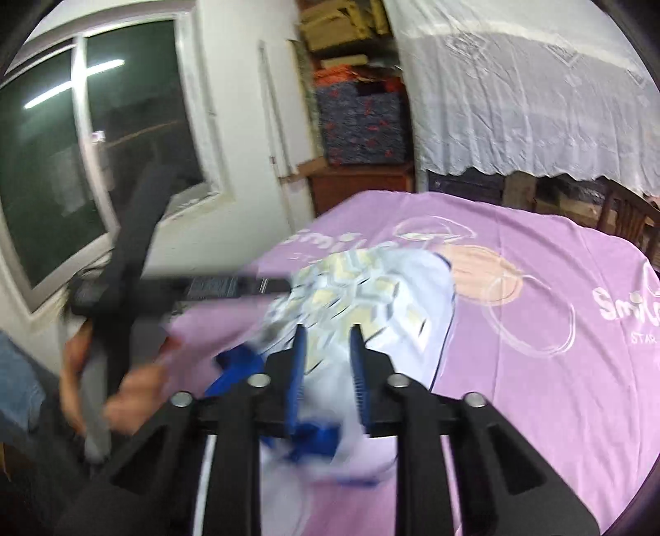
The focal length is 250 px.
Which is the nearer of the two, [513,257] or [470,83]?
[513,257]

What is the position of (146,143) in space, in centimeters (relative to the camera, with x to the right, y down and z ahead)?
(-82.4, -57.5, 82.4)

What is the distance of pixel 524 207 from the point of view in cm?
93.1

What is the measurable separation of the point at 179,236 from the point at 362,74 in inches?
55.58

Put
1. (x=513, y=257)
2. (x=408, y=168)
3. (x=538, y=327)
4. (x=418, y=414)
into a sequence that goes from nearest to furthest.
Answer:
(x=418, y=414)
(x=538, y=327)
(x=513, y=257)
(x=408, y=168)

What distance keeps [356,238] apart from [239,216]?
2.979 feet

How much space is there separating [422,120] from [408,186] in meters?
0.380

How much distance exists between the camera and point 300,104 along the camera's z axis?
125.3 centimetres

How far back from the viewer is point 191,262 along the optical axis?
41.64 inches

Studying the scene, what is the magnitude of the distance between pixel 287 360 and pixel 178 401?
0.151ft

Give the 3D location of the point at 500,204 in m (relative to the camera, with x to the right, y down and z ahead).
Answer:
(0.871, -0.326, 1.017)

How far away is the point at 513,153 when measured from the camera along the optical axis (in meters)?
0.762

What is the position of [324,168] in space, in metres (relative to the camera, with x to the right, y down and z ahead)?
(-0.017, -0.652, 1.525)

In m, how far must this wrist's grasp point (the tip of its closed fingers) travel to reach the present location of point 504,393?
0.196

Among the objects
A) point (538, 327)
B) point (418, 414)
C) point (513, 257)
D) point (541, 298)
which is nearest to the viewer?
point (418, 414)

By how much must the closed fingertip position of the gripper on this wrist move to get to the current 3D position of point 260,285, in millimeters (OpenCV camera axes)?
(-41, -27, 16)

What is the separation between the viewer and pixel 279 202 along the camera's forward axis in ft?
4.560

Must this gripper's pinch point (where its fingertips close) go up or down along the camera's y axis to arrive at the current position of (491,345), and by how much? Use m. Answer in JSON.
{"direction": "down", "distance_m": 0.048}

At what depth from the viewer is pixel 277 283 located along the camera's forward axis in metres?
0.152

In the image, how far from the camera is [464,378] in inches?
8.13

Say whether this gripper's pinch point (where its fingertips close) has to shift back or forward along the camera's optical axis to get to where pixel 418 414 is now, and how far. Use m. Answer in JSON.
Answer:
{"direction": "back", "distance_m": 0.066}

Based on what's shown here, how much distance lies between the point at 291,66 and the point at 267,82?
21.6 centimetres

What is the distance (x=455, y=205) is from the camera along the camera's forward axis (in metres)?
0.548

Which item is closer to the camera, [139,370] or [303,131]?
[139,370]

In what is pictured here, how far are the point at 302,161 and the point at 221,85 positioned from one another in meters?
0.657

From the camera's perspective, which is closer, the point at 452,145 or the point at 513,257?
the point at 513,257

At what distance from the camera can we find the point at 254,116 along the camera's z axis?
1098mm
